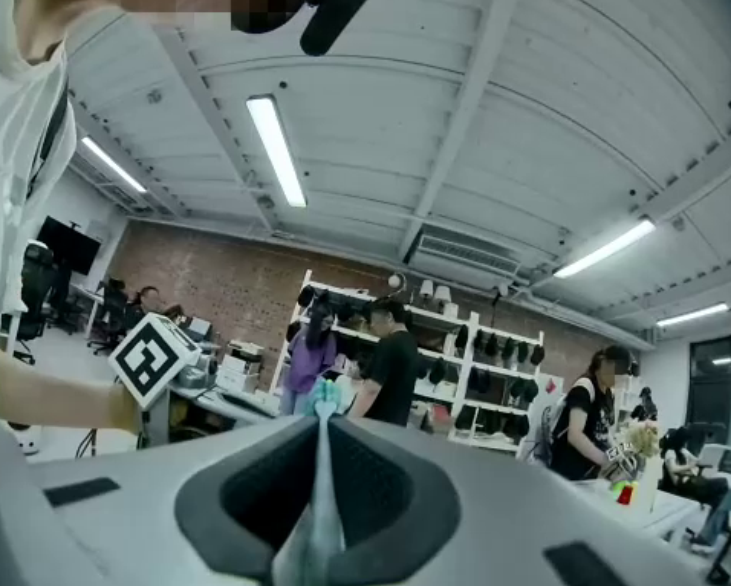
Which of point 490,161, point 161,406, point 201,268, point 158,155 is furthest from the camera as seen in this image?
point 201,268

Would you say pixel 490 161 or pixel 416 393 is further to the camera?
pixel 416 393

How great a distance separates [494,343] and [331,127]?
273.1cm

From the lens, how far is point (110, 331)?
2.027 meters

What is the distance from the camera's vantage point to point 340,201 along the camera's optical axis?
2.587 m

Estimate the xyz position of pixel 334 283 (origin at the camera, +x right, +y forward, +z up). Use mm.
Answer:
(-449, 3311, 133)

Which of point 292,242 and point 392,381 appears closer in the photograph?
point 392,381

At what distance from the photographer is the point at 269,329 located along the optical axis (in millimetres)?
3081

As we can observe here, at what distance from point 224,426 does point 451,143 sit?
6.249 ft

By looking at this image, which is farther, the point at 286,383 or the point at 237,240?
the point at 237,240

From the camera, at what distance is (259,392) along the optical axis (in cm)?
273.4

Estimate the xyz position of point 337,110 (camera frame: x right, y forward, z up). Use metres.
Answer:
(-0.173, 1.564, 1.451)

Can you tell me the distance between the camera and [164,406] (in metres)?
0.138

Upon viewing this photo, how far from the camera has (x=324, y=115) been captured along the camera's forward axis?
161.5cm

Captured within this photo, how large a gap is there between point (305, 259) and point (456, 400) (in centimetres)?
274.2

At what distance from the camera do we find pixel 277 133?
1.426 meters

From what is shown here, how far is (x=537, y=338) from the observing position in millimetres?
3220

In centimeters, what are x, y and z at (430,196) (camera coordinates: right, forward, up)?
(61.1, 204.9, 87.7)

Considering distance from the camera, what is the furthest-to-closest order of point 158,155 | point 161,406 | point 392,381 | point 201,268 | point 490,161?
1. point 201,268
2. point 158,155
3. point 490,161
4. point 392,381
5. point 161,406

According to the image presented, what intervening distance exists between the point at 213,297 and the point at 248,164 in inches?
82.20

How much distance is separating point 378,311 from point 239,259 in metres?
2.866

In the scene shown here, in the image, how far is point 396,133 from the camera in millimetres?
1701

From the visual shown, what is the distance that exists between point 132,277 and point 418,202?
16.495 ft
